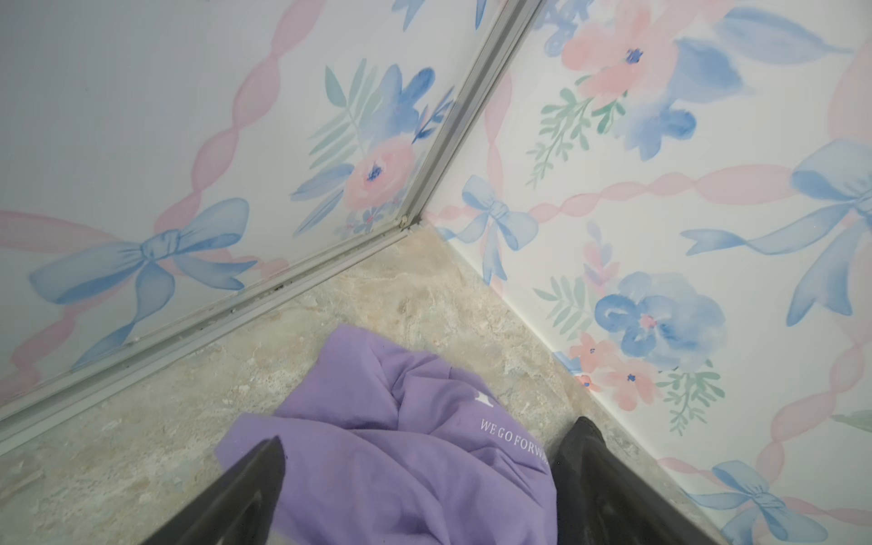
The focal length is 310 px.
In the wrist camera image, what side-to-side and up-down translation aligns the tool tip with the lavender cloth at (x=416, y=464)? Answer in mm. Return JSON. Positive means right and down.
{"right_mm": -9, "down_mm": 164}
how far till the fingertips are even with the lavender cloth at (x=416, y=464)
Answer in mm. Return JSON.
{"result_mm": 108}
